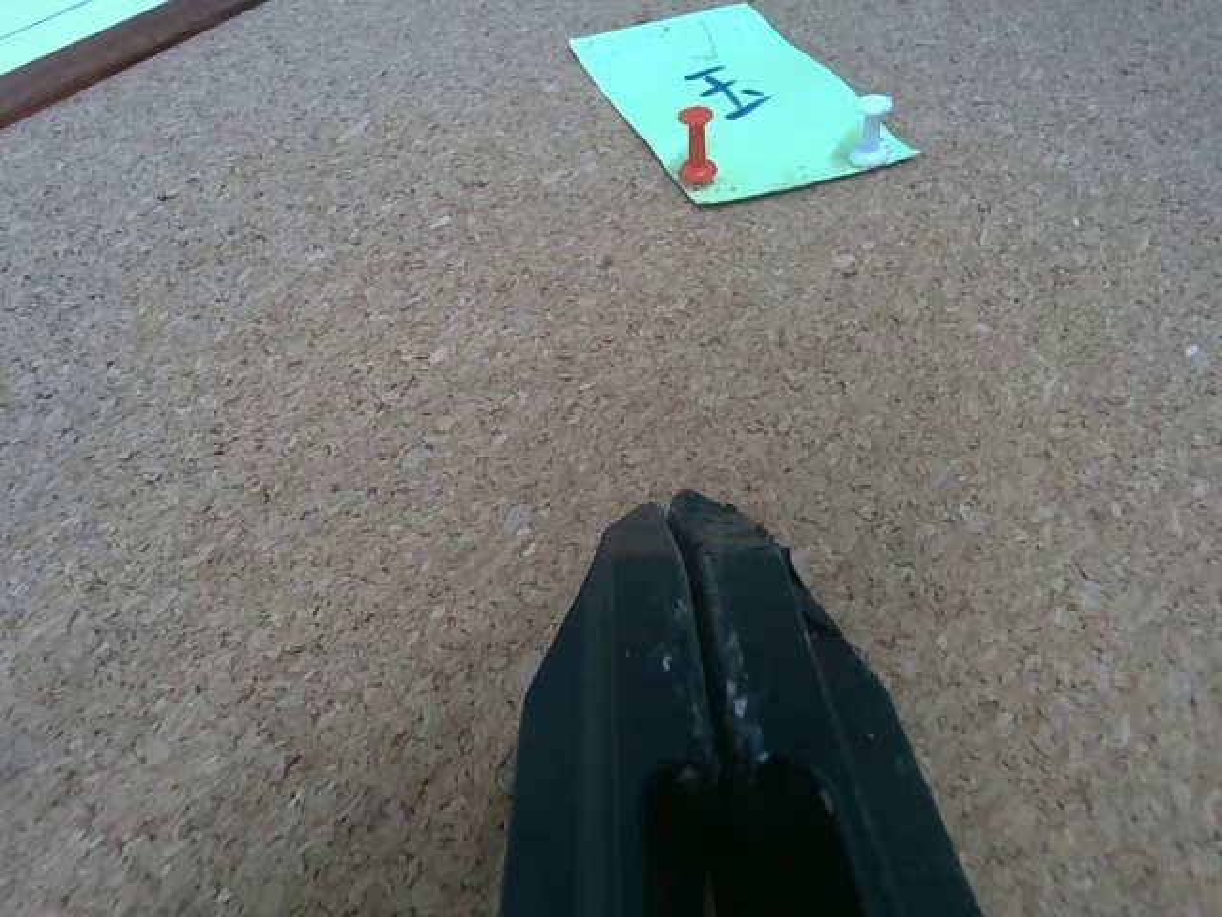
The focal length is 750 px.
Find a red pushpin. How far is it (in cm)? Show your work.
Position in the image: (699, 146)
Edge pixels: (697, 107), (697, 186)
Apparent size = 186 - 107 = 79 px
Actual size: about 1.5 cm
Depth = focal length * actual size / apparent size = 750 * 1.5 / 79 = 14.2 cm
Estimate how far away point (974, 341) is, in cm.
12.5
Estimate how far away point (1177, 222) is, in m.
0.142
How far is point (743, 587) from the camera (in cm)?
7.4
